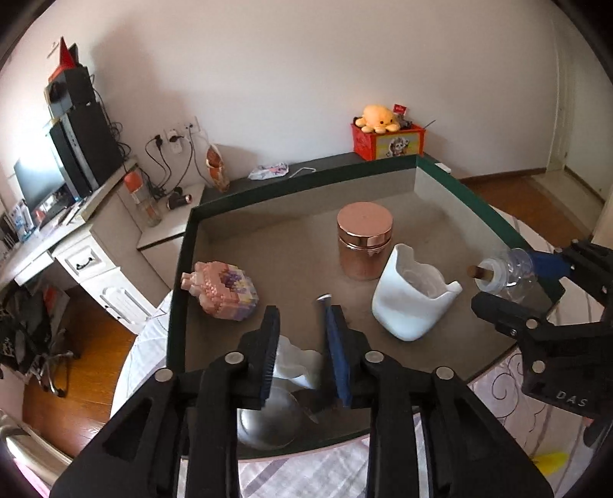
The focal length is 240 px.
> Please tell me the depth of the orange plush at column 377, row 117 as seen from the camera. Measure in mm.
Roughly 877 mm.
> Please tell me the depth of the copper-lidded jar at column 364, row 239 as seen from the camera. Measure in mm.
Roughly 165 mm.
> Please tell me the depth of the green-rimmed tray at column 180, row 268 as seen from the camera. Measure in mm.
Roughly 174 mm.
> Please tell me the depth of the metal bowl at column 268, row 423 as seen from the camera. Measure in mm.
Roughly 90 mm.
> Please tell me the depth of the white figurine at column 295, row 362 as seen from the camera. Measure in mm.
Roughly 120 mm.
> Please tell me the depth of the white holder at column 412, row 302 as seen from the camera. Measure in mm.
Roughly 128 mm.
